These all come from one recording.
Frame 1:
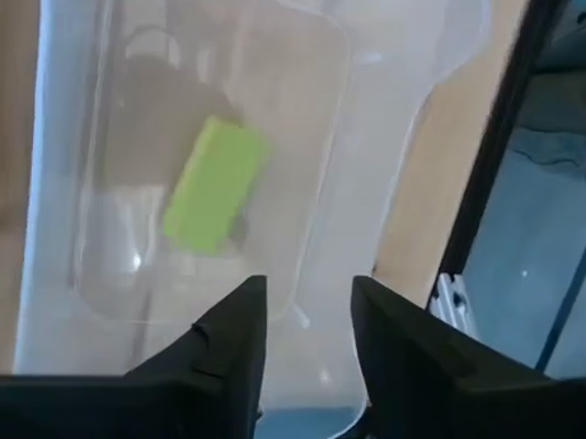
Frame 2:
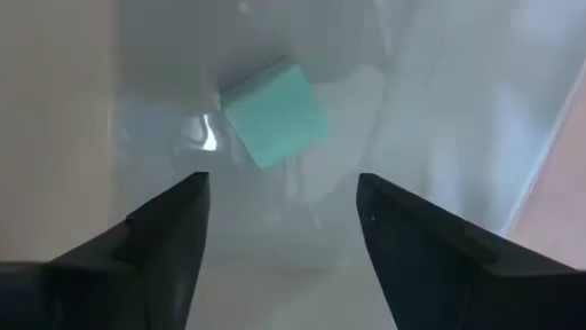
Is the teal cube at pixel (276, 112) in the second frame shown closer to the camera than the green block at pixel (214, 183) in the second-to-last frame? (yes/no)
Yes
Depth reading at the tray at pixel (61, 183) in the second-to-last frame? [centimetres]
Roughly 18.6 centimeters
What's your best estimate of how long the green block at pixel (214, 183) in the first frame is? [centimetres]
Roughly 7.1 centimeters
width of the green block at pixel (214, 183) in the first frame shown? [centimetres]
Roughly 3.6 centimeters
